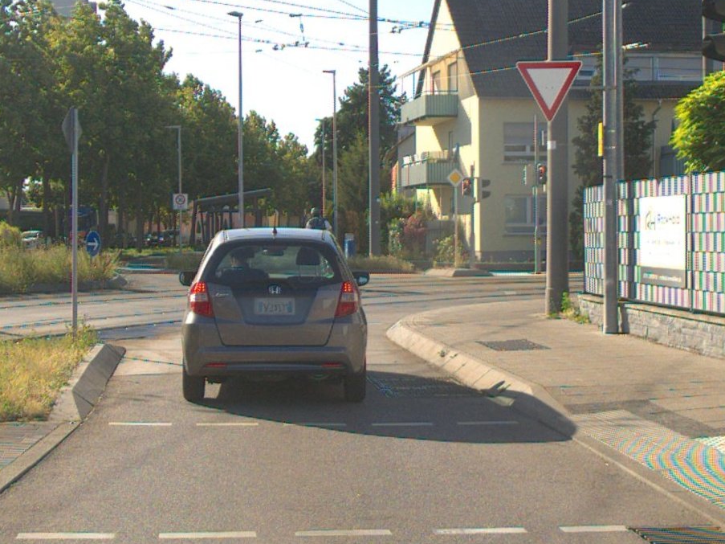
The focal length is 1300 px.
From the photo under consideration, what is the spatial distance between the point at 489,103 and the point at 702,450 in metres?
43.9

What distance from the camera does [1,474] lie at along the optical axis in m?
8.12

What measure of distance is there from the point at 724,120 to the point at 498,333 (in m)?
4.40

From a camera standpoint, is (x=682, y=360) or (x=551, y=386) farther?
(x=682, y=360)

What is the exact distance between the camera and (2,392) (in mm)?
10977

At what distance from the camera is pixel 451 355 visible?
15286 millimetres

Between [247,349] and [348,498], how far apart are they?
349cm

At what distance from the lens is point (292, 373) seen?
1096 cm

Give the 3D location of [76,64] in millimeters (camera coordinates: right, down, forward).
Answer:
(-14384, -9919, 64438)

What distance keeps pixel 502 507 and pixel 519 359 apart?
664cm

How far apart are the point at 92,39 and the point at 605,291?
172ft

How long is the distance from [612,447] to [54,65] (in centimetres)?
6060

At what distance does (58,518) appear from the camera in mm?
6966

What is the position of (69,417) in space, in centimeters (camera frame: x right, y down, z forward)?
(-238, 112, 1046)

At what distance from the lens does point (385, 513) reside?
7.23 meters

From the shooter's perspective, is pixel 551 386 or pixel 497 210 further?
pixel 497 210

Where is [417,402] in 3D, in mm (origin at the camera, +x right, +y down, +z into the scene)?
(498, 1132, 11832)

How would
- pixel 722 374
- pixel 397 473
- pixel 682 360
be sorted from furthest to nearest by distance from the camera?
pixel 682 360
pixel 722 374
pixel 397 473

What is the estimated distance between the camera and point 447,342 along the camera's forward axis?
16.4 meters

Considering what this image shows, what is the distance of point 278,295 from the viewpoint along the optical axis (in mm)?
10858

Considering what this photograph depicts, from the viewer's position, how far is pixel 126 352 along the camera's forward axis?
1611 cm

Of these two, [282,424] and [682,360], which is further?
[682,360]

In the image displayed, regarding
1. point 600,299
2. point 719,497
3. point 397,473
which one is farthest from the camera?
point 600,299
